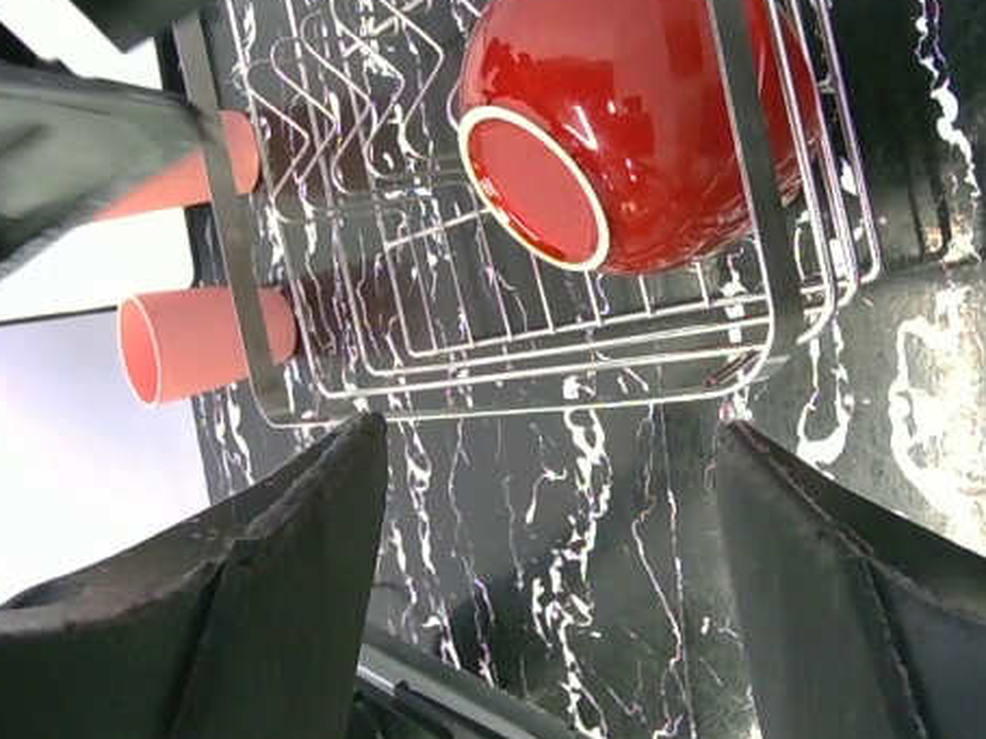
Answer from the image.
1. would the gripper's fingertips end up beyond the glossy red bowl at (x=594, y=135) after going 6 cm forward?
No
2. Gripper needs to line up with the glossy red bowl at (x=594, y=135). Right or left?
Right
